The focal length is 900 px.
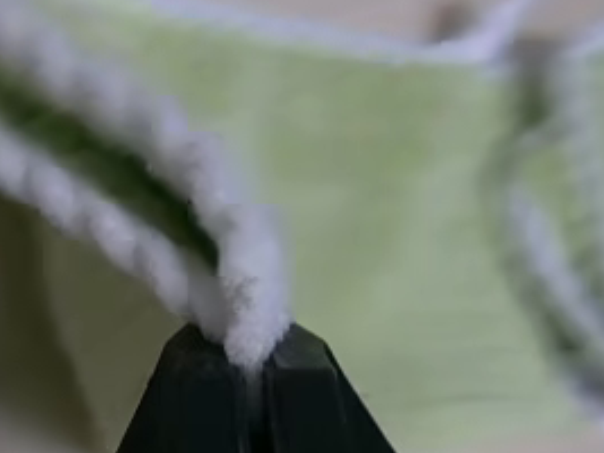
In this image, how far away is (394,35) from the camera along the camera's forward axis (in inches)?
12.73

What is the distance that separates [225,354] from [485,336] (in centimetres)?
17.0

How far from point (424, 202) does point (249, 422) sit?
162mm

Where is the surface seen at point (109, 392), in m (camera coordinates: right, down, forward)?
(-0.044, 0.038, 0.200)

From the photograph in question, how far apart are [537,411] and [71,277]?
170mm

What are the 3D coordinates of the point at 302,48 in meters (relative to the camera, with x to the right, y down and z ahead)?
(-0.001, -0.046, 0.238)

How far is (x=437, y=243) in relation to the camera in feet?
0.841

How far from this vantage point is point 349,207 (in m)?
0.237

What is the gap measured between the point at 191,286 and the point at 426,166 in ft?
0.498

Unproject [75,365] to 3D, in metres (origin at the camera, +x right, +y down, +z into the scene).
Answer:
(-0.053, 0.033, 0.203)

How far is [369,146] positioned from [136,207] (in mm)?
124

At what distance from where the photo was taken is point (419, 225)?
0.253 meters

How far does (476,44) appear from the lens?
33.1 centimetres

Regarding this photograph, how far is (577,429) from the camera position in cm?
33.0

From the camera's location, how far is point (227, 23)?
0.739 ft

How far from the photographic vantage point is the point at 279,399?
0.098 m

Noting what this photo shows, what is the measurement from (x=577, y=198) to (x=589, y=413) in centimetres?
7.5

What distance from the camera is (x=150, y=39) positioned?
0.209 m
